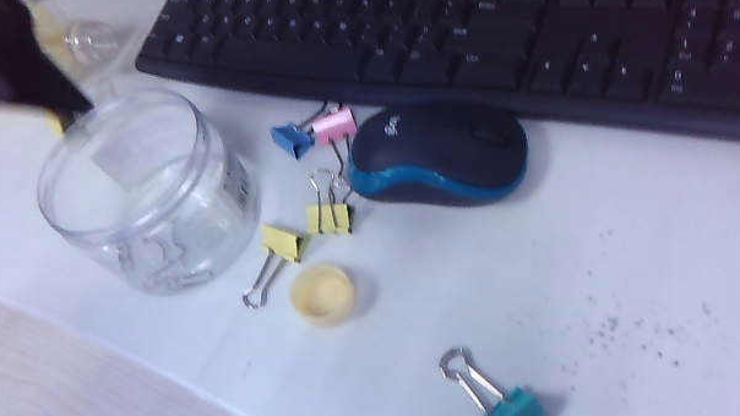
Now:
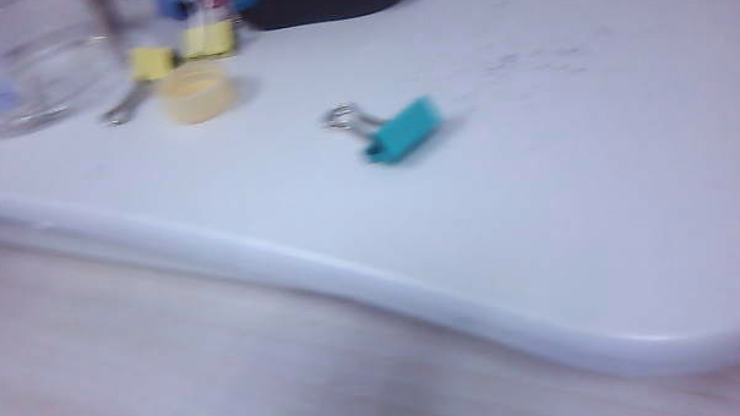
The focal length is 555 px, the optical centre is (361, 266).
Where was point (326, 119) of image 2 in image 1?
[441, 363]
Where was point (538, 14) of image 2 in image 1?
[647, 260]
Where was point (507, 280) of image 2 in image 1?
out of view
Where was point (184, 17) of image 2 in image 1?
[302, 157]
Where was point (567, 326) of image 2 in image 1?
out of view
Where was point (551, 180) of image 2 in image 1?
out of view
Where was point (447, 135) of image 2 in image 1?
out of view
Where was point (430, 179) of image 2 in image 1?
out of view
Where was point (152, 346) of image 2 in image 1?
out of view
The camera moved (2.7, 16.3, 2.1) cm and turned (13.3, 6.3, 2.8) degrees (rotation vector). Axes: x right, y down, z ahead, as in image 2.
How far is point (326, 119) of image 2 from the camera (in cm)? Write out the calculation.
In image 1: (441, 363)
Lens distortion: small
Corrected for the turn = (441, 363) rotated by (-13.3, -6.3, -2.8) degrees = (391, 499)
Parallax in y = 499 - 119 = 380 px
Pixels from centre = 499 - 266 = 233 px
Depth = (focal length * move down - pixels from centre * move ahead) / parallax = (555 * 16.3 - 233 * 2.1) / 380 = (9046.5 - 489.3) / 380 = 8557.2 / 380 = 22.5 cm
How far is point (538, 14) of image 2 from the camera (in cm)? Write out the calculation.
In image 1: (647, 260)
Lens distortion: small
Corrected for the turn = (647, 260) rotated by (-13.3, -6.3, -2.8) degrees = (581, 376)
Parallax in y = 376 - 14 = 362 px
Pixels from centre = 376 - 266 = 110 px
Depth = (focal length * move down - pixels from centre * move ahead) / parallax = (555 * 16.3 - 110 * 2.1) / 362 = (9046.5 - 231) / 362 = 8815.5 / 362 = 24.4 cm
